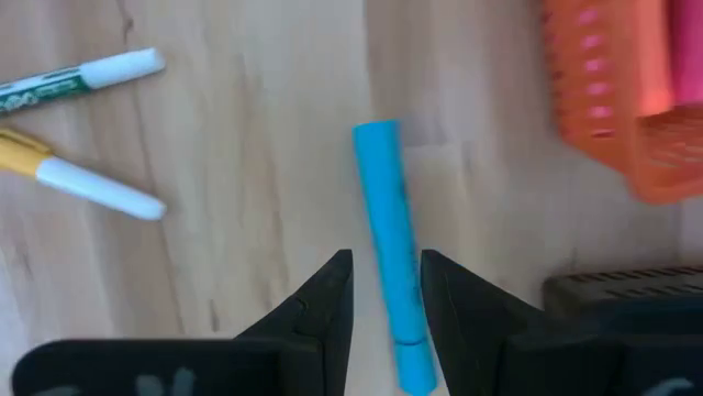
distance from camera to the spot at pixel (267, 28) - 14.3 centimeters
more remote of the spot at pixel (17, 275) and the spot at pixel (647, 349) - the spot at pixel (17, 275)
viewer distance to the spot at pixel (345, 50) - 14.4 centimeters
